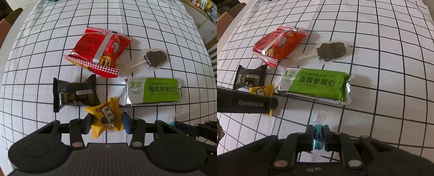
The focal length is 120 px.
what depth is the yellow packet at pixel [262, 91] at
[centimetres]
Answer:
19.9 cm
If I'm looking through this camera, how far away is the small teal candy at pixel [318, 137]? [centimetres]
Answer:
11.0 cm
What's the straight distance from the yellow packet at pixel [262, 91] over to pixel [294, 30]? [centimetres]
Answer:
15.0 cm
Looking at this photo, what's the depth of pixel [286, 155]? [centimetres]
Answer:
5.9 cm
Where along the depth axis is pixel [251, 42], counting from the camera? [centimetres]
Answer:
29.5 cm
